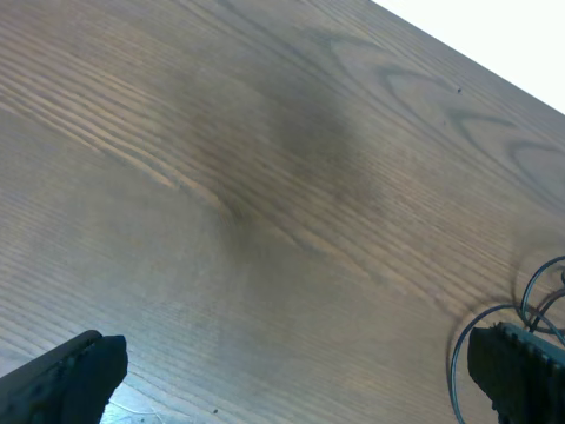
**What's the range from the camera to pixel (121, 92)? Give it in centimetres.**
39.2

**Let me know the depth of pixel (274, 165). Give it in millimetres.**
412

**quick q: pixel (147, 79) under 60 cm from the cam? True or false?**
True

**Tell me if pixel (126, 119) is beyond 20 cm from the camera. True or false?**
True

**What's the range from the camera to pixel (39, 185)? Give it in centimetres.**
35.3

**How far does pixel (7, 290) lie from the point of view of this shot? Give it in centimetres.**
32.7

